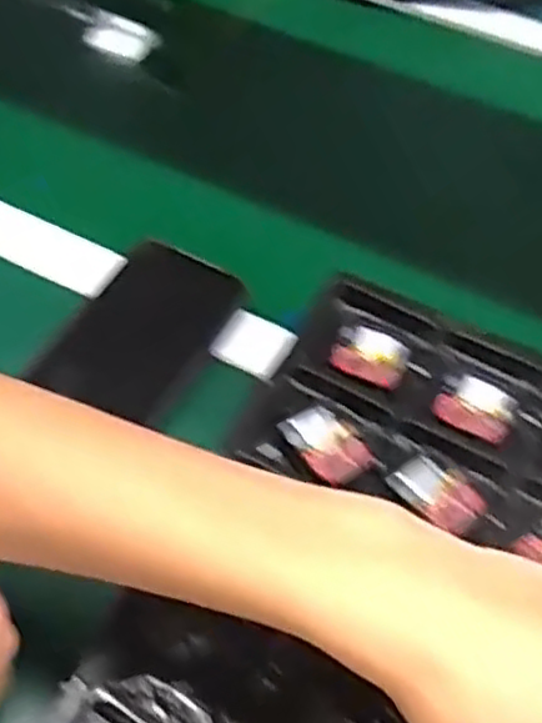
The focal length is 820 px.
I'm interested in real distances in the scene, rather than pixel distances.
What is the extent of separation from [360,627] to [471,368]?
0.753 feet

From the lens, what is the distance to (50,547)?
246 mm

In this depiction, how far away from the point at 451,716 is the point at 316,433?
0.177 metres

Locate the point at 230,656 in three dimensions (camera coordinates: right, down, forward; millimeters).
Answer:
(-19, 139, 372)

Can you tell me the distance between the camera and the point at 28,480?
0.238m

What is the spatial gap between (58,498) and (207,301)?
265 mm

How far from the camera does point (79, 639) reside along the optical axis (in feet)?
1.186

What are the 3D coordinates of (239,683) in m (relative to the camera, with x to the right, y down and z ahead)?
(-0.015, 0.151, 0.366)

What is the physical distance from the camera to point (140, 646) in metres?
0.369

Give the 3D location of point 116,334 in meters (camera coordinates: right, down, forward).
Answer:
(-0.093, -0.015, 0.484)

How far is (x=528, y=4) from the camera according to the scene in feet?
2.633

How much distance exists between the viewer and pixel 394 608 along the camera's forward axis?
246mm

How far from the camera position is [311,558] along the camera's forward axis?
0.246 meters

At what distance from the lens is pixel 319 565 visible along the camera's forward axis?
0.246m

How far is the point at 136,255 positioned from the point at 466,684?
0.323 meters

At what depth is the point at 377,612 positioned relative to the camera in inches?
9.66
